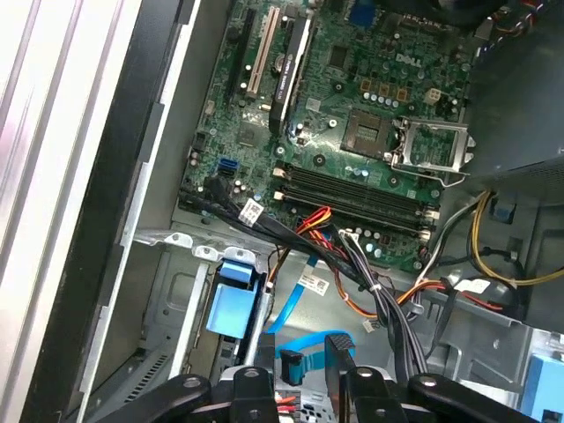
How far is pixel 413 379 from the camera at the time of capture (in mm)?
108

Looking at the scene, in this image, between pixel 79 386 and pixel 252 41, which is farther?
pixel 252 41

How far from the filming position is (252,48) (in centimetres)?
33.2

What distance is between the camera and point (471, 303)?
0.820 feet

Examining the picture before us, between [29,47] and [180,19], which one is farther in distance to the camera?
[29,47]

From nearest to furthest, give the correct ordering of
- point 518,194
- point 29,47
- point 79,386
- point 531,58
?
point 79,386 → point 531,58 → point 518,194 → point 29,47

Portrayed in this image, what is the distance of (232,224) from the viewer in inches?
10.74

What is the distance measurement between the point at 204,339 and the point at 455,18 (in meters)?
0.318

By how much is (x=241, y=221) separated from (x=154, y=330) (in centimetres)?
15.7

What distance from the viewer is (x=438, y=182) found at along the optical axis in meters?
0.338

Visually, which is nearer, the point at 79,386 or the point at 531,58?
the point at 79,386

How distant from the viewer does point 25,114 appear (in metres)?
0.343

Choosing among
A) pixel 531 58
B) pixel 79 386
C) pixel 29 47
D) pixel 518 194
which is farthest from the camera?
pixel 29 47

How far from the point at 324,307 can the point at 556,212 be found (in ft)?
0.804

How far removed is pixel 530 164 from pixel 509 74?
0.103m

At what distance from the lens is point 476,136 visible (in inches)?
12.50

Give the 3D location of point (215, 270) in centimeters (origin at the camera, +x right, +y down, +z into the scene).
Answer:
(-3.6, 3.1, 19.7)

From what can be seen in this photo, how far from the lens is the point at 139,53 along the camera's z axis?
0.574ft

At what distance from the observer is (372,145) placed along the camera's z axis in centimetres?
33.7

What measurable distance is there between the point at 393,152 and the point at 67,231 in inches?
12.90

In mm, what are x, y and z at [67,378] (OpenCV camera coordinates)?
(-104, 80, 169)

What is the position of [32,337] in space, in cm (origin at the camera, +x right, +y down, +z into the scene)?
(-24.1, 11.9, 33.7)
